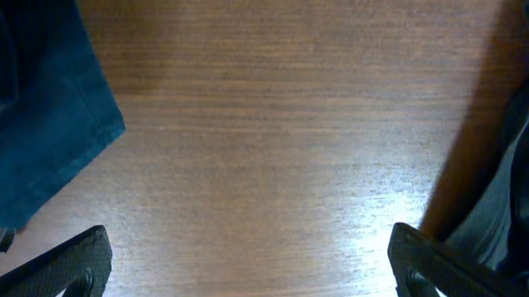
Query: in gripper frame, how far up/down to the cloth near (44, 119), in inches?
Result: up by 1.0
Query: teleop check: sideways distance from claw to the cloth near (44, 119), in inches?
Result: left by 3.4
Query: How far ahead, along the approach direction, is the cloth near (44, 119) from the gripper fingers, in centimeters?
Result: 4.1
